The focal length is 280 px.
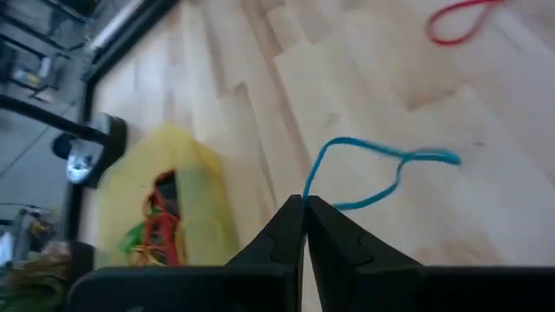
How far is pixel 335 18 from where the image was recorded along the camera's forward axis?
0.284 metres

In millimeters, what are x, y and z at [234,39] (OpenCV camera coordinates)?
(-60, -158, 369)

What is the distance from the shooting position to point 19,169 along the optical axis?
11.082ft

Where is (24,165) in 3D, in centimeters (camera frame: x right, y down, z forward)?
(-306.2, 7.7, 333.1)

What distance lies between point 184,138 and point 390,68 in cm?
19.7

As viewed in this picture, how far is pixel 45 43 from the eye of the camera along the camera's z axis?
11.480 ft

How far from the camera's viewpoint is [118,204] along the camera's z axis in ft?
1.021

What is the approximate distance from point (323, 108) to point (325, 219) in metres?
0.188

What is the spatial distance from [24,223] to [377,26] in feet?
11.231

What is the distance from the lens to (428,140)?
19.9 cm

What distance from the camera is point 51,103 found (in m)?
3.554

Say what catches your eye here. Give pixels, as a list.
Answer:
- blue rubber band [373,177]

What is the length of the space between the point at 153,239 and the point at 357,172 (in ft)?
0.659

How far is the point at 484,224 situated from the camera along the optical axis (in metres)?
0.168

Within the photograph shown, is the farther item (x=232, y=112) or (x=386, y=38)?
(x=232, y=112)

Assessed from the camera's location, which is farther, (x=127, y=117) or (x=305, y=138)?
(x=127, y=117)

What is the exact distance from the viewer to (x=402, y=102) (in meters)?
0.218
